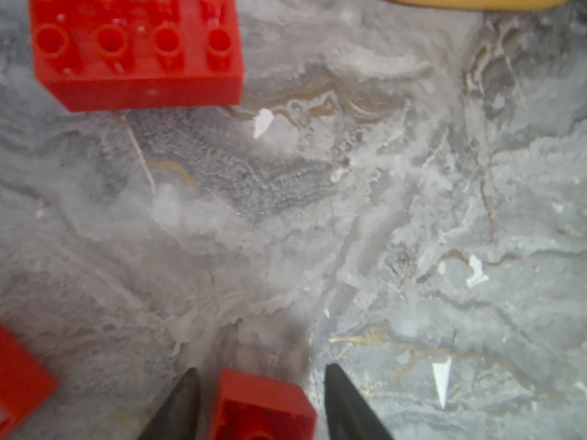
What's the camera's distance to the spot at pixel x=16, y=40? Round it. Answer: 9 centimetres
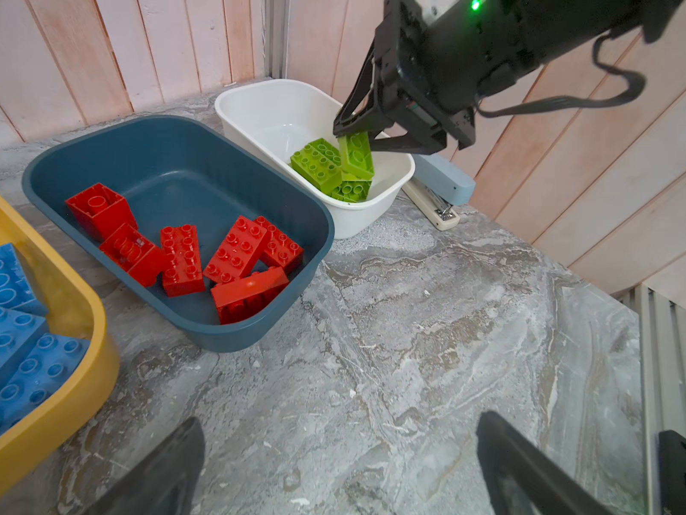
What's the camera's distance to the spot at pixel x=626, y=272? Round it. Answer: 44 centimetres
